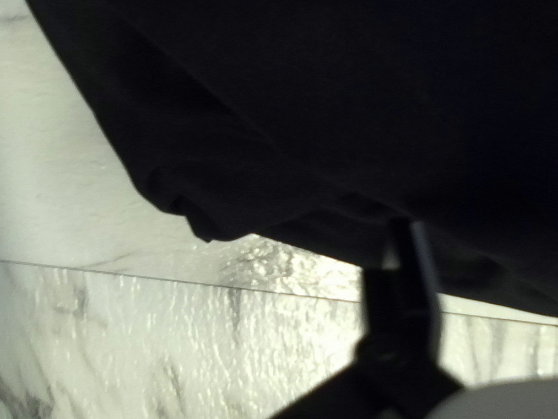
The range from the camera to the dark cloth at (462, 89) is 124 mm.
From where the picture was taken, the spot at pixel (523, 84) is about 121 mm away.
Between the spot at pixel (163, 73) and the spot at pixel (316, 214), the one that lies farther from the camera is the spot at pixel (316, 214).
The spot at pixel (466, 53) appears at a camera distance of 121 mm.
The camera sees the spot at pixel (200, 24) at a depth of 134 mm.
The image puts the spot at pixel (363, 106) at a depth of 130 mm.
